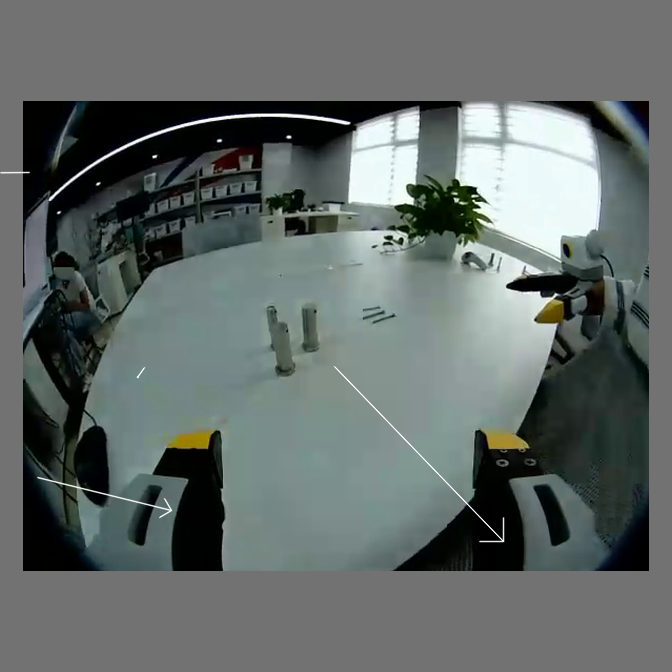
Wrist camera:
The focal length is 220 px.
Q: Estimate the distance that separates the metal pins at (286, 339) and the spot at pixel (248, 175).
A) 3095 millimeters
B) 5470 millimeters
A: B
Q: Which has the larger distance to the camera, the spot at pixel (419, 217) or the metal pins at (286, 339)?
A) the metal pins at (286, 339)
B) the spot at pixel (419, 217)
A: B
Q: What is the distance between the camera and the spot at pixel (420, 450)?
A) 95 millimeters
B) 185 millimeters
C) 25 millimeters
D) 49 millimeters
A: B
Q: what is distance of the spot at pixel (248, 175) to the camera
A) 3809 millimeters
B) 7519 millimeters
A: A
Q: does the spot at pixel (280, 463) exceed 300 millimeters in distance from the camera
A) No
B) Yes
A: A
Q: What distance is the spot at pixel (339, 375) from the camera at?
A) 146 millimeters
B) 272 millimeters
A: B
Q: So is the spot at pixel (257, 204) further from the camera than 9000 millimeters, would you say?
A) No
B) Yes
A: A
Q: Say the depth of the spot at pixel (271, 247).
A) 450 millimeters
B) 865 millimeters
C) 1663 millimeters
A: B
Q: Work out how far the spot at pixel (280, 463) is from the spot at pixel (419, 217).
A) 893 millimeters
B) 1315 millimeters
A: A
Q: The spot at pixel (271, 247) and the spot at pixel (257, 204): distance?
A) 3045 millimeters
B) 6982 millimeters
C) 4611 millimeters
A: C
